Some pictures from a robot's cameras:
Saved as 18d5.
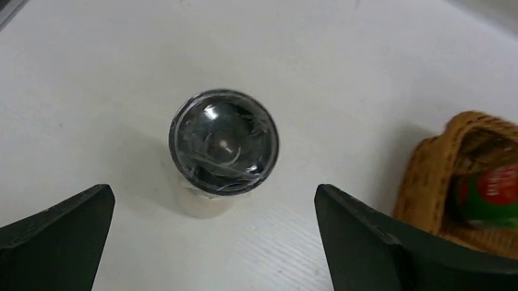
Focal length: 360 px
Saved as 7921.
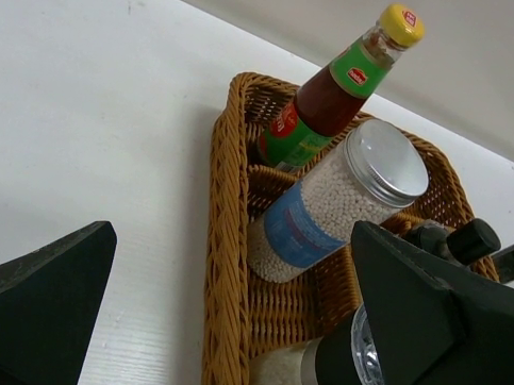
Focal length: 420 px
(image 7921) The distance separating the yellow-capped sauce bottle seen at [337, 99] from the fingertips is 212 millimetres.
